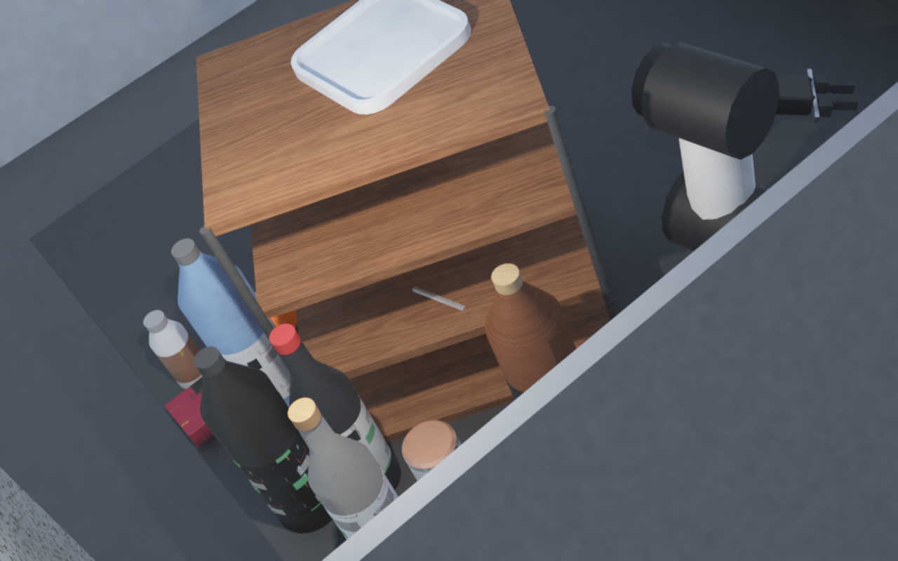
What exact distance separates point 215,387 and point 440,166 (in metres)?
0.368

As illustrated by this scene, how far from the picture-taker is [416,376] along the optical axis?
5.509ft

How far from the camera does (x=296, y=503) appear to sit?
1.535m

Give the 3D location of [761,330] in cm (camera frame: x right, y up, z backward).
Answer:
(25.4, -4.1, -103.4)

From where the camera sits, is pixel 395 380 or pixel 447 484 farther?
pixel 395 380

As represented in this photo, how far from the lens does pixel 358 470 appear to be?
4.496ft

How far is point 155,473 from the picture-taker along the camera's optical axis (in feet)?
9.088

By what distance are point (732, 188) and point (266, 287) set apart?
0.545 meters

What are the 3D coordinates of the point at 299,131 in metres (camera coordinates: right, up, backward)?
(-0.164, 0.163, -1.392)

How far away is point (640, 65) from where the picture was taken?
1.681m

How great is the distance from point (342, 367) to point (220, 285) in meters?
0.178

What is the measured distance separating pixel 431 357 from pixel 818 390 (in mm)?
653

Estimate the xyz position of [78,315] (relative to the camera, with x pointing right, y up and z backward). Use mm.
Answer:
(-928, -89, -3181)

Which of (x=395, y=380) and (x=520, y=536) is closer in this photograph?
(x=520, y=536)

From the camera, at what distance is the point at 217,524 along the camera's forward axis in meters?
2.631

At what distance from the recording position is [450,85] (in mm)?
1367

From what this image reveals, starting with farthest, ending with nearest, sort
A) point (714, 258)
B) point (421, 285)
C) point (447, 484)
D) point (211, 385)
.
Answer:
point (421, 285), point (211, 385), point (714, 258), point (447, 484)

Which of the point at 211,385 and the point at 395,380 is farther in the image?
the point at 395,380

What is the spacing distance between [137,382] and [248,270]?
1149 mm

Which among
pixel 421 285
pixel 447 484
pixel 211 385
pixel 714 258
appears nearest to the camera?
pixel 447 484

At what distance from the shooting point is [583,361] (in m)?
0.921

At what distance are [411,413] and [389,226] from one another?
0.296 metres

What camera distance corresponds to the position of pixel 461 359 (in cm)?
167.6
